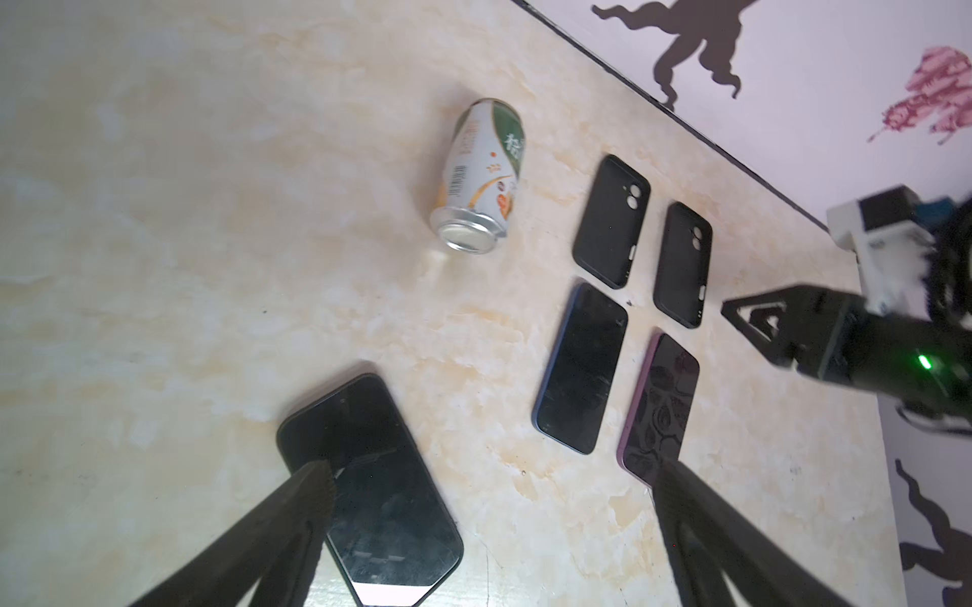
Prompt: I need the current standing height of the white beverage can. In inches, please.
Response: 2.6 in

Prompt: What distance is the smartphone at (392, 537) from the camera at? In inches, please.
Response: 9.3 in

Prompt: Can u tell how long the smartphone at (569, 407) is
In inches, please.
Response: 5.7 in

